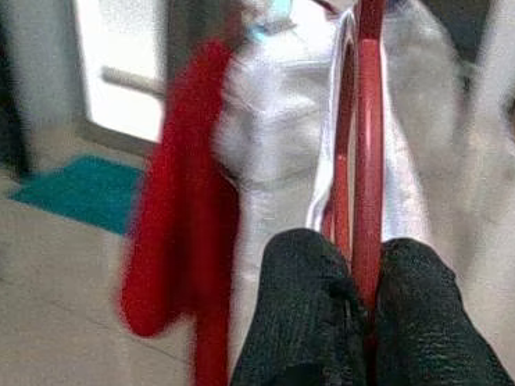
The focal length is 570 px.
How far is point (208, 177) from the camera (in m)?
0.508
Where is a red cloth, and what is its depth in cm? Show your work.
Pixel: (176, 274)
Edge pixels: (131, 245), (232, 252)
Size in pixels = √((232 − 131)² + (252 − 245)²) = 101 px
Actual size ≈ 9.4 cm
Depth = focal length × actual size ÷ size in pixels = 570 × 9.4 ÷ 101 = 53.0 cm
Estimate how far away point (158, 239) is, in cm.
51.1
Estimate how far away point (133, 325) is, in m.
0.549
